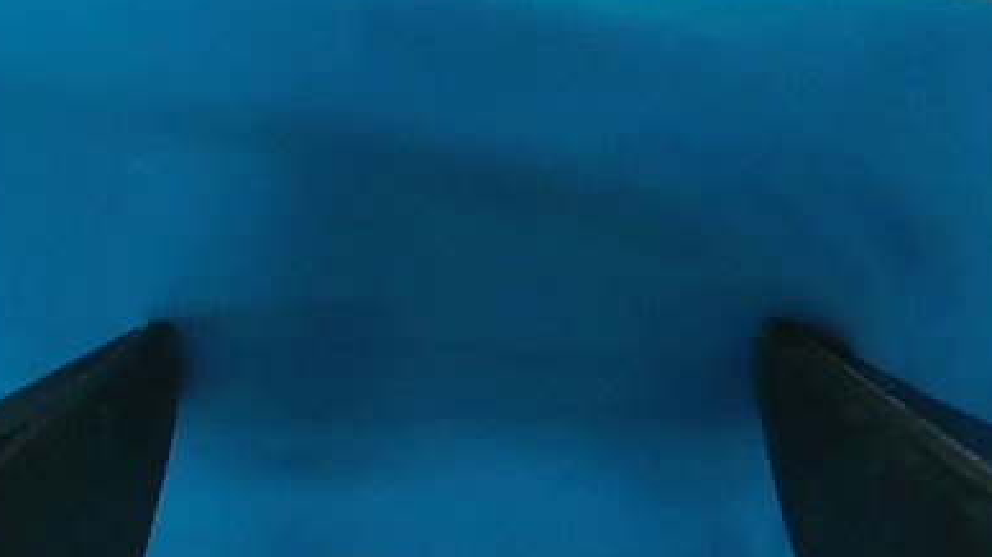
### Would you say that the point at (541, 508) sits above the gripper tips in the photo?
No

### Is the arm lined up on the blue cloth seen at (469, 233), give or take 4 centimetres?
Yes

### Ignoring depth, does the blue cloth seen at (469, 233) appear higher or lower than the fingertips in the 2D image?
Higher

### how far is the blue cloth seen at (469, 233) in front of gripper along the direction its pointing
Roughly 0.7 centimetres

